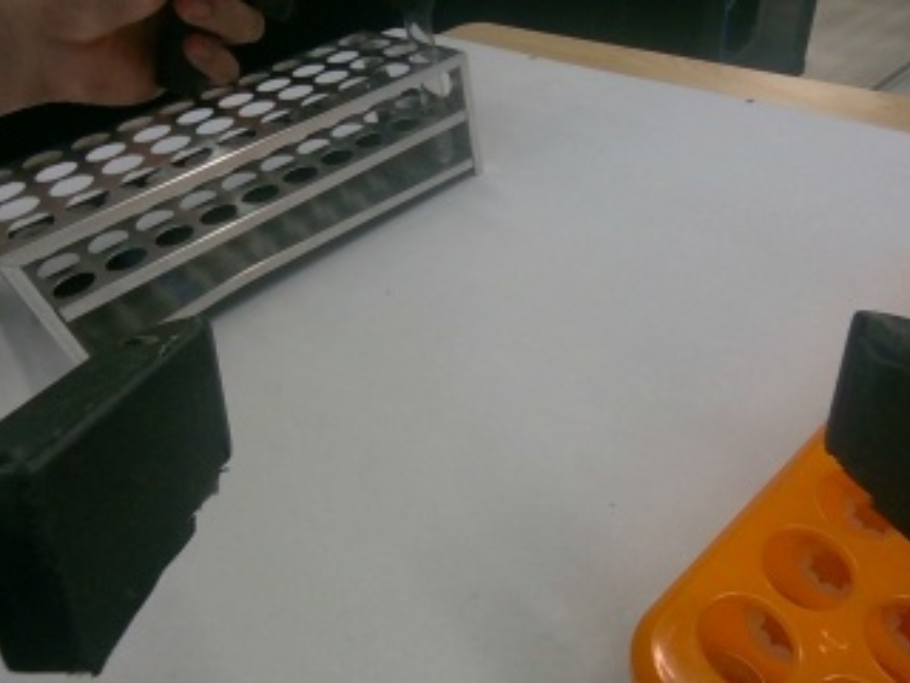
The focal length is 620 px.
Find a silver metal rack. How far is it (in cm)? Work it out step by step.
Position in the image: (180, 223)
Edge pixels: (6, 276), (467, 102)
Size in pixels = √((467 - 6)² + (276 - 102)²) = 493 px
Actual size ≈ 23.8 cm
Distance = focal length × actual size / size in pixels = 620 × 23.8 / 493 = 29.9 cm
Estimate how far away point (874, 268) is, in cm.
27.2
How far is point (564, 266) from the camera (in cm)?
30.3
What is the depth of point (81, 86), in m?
0.26
